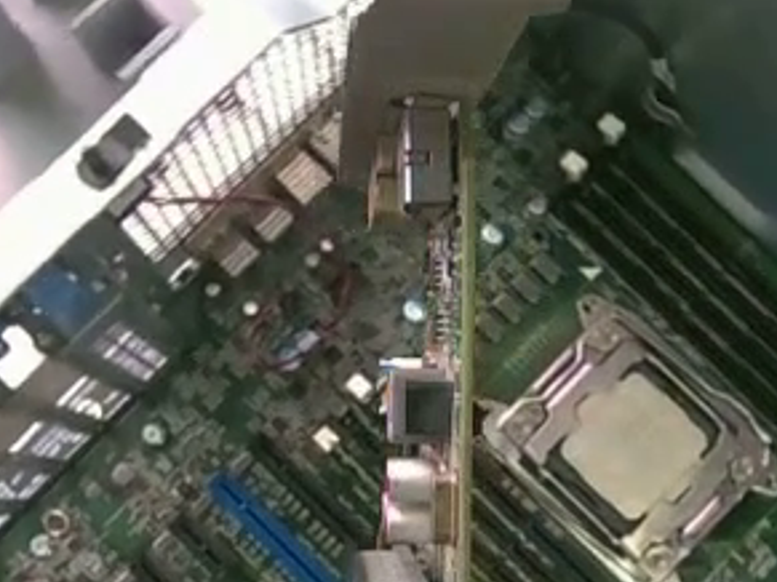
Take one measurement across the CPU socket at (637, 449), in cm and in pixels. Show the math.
Actual size ≈ 8.3 cm
Edge pixels: (550, 369), (717, 523)
Size in the image = √((717 − 550)² + (523 − 369)²) = 227 px
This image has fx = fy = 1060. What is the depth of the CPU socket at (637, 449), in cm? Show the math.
Depth = focal length × actual size / size in the image = 1060 × 8.3 / 227 = 38.8 cm
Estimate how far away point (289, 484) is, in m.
0.385
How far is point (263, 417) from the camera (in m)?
0.394
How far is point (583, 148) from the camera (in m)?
0.390
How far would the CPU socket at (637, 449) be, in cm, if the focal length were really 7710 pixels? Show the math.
Depth = focal length × actual size / size in the image = 7710 × 8.3 / 227 = 281.9 cm
